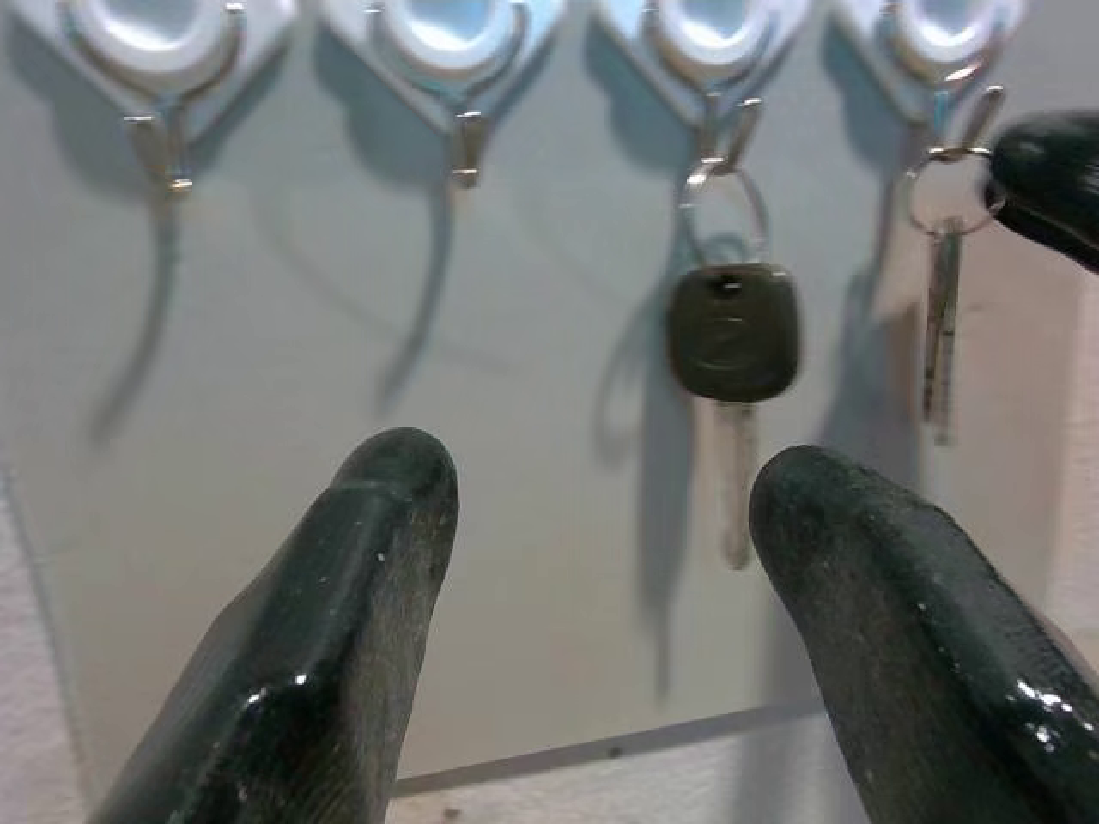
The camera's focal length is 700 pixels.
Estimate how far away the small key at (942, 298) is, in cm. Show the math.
True size ≈ 5.7 cm
Edges: (935, 431), (947, 218)
Size in pixels = √((947 − 935)² + (431 − 218)²) = 213 px
Distance from the camera = focal length × true size / size in pixels = 700 × 5.7 / 213 = 18.7 cm
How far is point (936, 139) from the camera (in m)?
0.18
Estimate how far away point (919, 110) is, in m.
0.17
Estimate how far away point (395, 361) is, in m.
0.17
